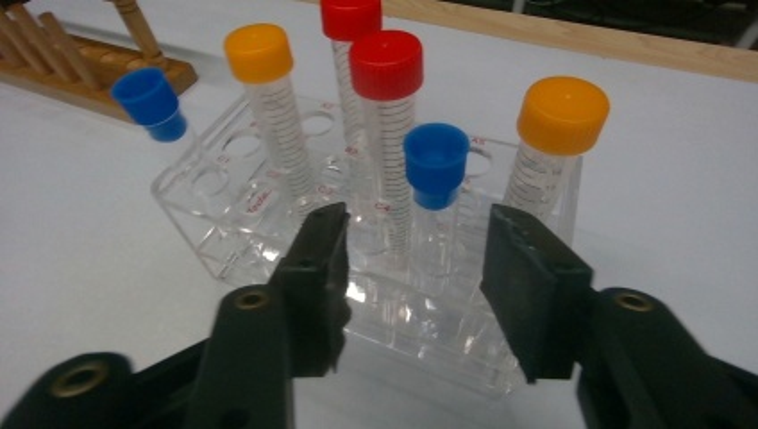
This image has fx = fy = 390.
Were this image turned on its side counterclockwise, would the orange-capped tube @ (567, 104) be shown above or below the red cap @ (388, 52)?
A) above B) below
A
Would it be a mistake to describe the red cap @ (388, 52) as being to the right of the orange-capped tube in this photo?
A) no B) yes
B
